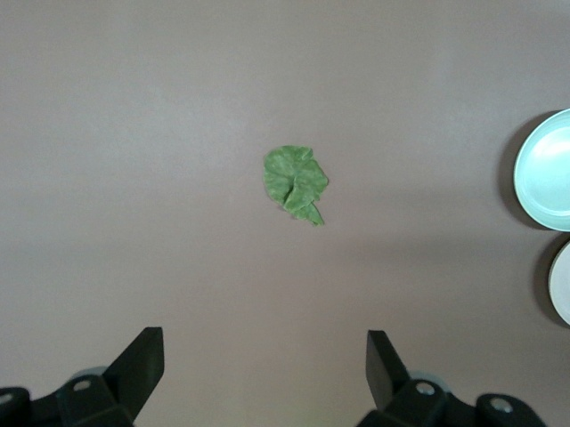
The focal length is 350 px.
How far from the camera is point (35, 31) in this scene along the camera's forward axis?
0.556 meters

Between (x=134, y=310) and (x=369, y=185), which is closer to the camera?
(x=369, y=185)

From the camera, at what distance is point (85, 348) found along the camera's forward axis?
647 mm

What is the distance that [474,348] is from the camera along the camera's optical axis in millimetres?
622

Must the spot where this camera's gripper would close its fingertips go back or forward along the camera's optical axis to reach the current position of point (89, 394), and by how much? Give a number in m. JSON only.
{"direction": "back", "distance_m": 0.060}

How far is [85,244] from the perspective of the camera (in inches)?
24.15

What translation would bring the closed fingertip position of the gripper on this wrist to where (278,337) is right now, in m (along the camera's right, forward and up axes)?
(-0.007, 0.467, -0.158)

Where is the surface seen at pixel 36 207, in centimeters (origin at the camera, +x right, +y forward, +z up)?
(-44.5, 60.5, 1.7)

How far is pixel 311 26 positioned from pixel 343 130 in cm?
17.0

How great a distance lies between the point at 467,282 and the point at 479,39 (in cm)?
40.0

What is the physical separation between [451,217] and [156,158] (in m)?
0.511

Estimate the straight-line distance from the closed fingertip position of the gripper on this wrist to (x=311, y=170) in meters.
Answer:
0.438

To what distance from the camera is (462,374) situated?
0.631 m

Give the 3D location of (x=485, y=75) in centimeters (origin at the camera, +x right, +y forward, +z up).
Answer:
(31.6, 54.5, 22.7)

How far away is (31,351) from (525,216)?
0.932 metres

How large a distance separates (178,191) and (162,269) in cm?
14.4

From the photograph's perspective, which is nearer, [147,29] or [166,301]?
[147,29]

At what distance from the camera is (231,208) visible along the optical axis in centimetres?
59.4

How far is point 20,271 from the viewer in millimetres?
626

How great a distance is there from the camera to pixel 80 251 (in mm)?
616

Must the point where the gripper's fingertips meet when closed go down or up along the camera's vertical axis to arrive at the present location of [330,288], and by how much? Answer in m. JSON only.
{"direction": "down", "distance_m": 0.064}

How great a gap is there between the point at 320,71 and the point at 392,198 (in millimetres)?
240

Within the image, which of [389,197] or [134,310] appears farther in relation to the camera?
[134,310]

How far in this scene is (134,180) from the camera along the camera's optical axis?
59.1cm

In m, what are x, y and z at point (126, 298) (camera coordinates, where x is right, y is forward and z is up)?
(-0.294, 0.628, -0.148)
